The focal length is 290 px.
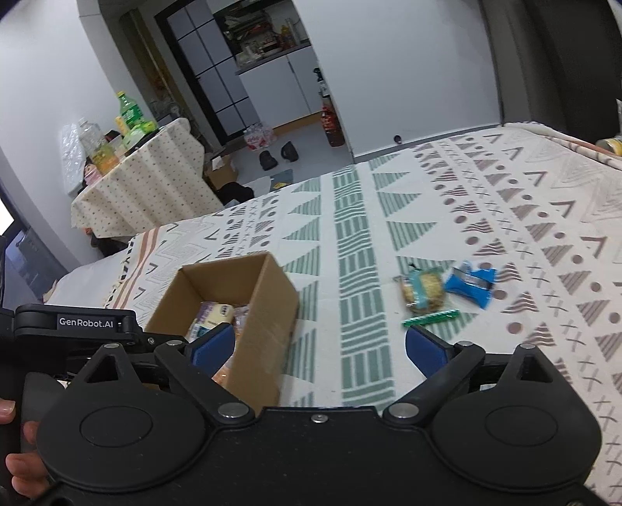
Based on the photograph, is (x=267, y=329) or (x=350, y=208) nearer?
(x=267, y=329)

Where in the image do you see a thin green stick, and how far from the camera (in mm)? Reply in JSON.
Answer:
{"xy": [430, 317], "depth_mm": 292}

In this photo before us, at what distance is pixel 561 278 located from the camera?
0.250 meters

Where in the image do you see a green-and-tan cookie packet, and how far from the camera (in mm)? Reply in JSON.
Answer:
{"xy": [424, 292], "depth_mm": 304}

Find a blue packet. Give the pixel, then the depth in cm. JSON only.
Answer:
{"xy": [470, 286], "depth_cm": 28.2}

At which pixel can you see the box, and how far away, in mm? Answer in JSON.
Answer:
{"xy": [268, 308], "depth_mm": 298}

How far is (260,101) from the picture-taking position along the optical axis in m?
2.439

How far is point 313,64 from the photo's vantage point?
7.196ft

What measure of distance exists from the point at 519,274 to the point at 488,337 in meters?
0.096

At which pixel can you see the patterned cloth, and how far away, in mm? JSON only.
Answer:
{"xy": [525, 218], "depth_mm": 332}

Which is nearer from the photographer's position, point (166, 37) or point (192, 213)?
point (192, 213)

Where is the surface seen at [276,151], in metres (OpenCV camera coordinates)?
(-0.358, -0.881, 2.325)

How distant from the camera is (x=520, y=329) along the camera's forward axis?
23.9 cm

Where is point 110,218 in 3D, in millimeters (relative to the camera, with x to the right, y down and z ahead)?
(-736, -130, 827)

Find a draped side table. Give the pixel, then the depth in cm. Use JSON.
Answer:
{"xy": [144, 187], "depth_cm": 82.4}

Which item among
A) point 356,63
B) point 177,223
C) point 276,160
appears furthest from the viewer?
point 276,160

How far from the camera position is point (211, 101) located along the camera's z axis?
287.0 centimetres

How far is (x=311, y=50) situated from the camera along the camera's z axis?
6.914 ft

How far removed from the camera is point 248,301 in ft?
1.283

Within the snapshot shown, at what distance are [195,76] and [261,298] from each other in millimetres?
3428

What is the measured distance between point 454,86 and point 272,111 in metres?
1.797

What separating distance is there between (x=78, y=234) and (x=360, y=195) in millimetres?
1757

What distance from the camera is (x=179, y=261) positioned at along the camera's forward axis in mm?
634
